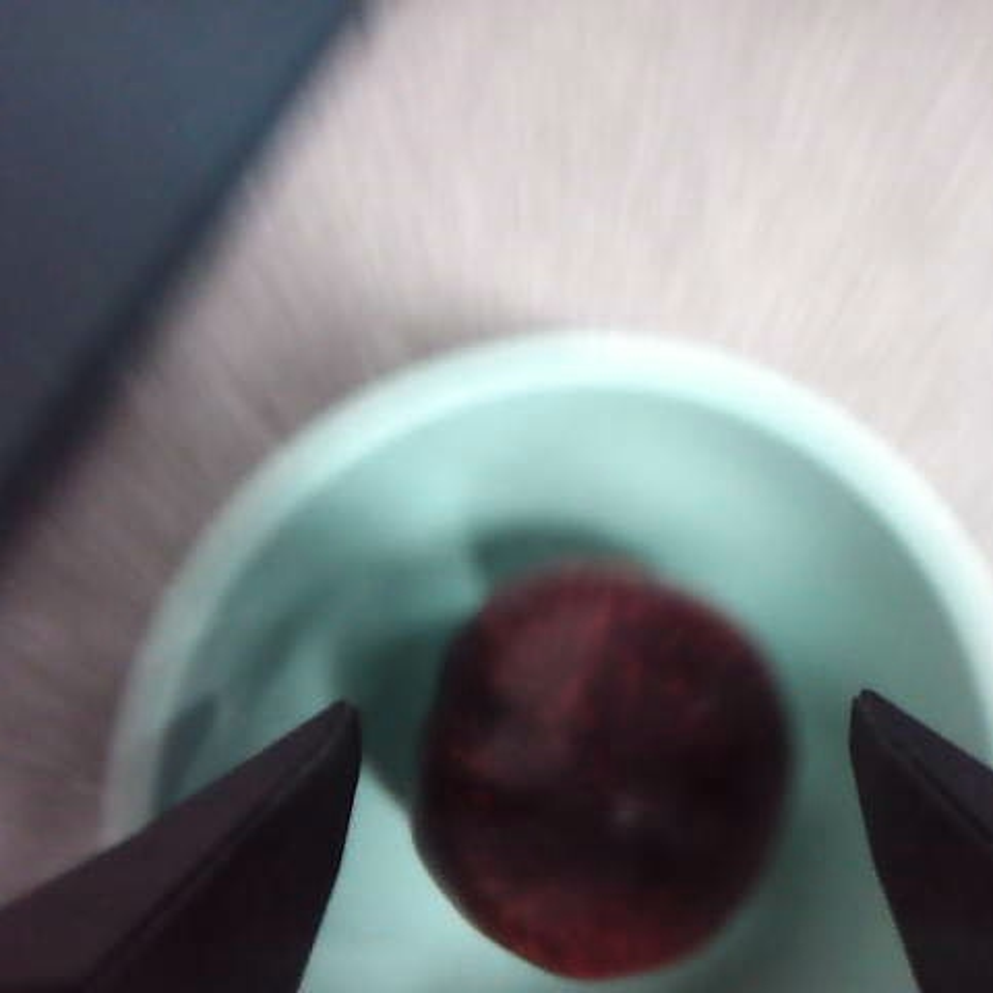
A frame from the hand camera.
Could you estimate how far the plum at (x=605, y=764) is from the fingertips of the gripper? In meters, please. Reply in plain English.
Measured at the fingertips, my distance to the plum at (x=605, y=764) is 0.005 meters.
